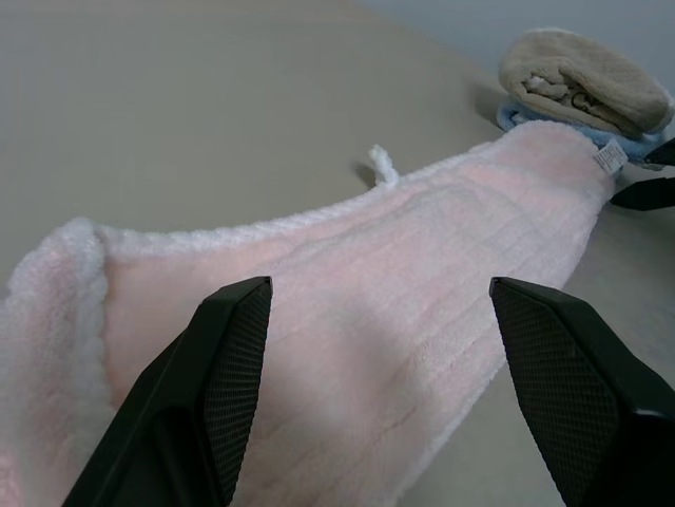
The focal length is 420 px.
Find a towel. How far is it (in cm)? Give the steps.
Position in the image: (565, 76)
Opposite edges: (574, 123), (602, 47)
Span in pixels = sqrt((602 - 574)**2 + (123 - 47)**2) = 81 px
Actual span ~ 7.2 cm
Depth = focal length * actual span / span in pixels = 420 * 7.2 / 81 = 37.3 cm
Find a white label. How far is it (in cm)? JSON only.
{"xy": [610, 157], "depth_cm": 34.1}
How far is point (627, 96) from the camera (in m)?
0.336
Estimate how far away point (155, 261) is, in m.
0.150
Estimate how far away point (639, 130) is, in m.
0.352
